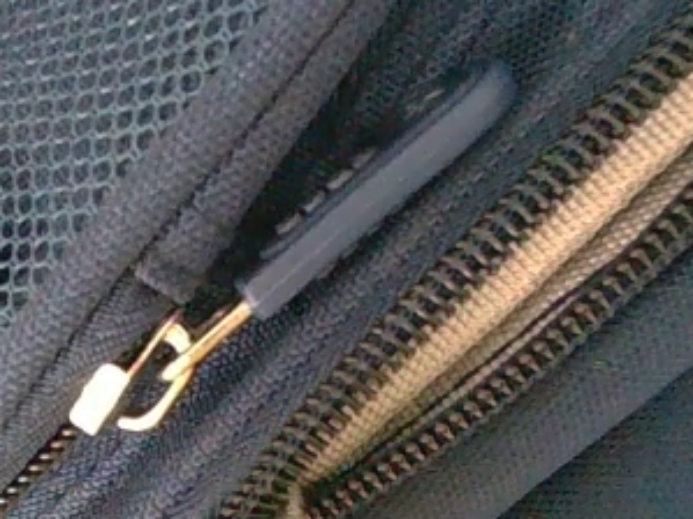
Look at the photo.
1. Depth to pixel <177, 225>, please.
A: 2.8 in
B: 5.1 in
A: 2.8 in
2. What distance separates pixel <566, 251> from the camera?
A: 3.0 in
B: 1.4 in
A: 3.0 in
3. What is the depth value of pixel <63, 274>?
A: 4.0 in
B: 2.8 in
B: 2.8 in
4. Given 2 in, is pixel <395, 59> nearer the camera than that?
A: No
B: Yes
A: No
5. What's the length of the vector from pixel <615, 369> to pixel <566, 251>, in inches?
0.5 in
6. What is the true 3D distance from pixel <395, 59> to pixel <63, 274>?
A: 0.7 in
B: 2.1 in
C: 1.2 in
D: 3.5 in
C: 1.2 in
